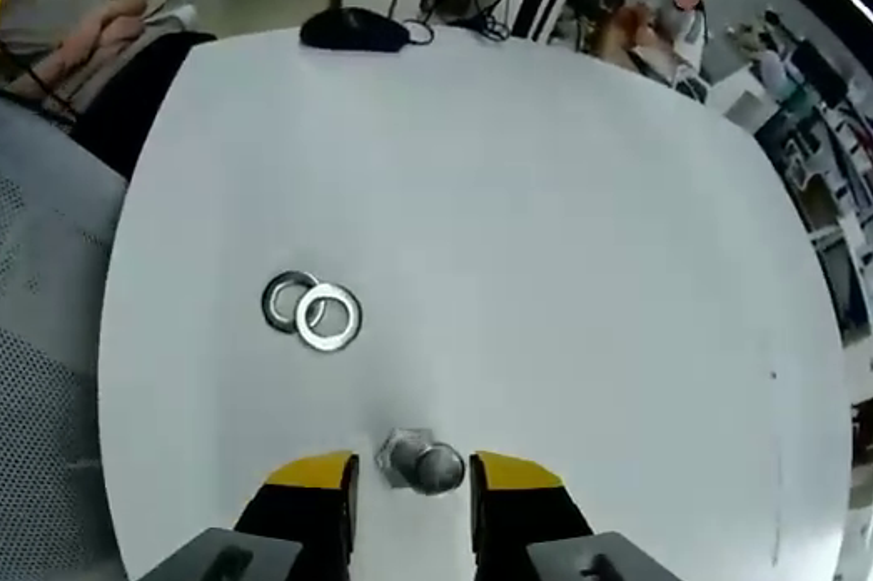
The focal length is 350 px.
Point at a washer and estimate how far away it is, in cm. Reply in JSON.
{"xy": [322, 293], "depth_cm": 19.4}
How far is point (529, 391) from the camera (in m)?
0.19
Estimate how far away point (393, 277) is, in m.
0.21
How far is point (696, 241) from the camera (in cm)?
26.7
